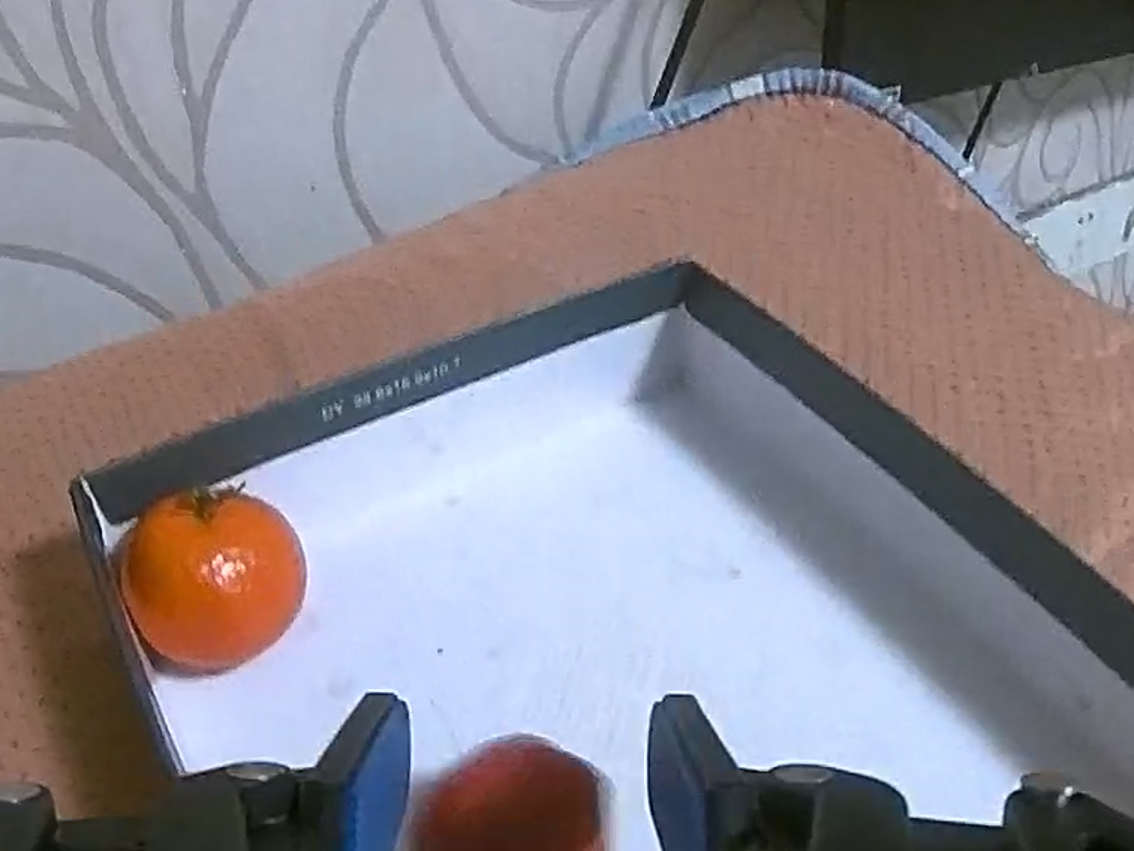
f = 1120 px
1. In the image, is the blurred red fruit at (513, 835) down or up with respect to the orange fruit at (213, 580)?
down
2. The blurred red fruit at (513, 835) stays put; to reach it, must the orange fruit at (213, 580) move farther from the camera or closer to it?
closer
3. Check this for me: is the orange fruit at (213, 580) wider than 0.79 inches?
Yes.
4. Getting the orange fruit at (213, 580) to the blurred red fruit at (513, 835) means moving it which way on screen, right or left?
right
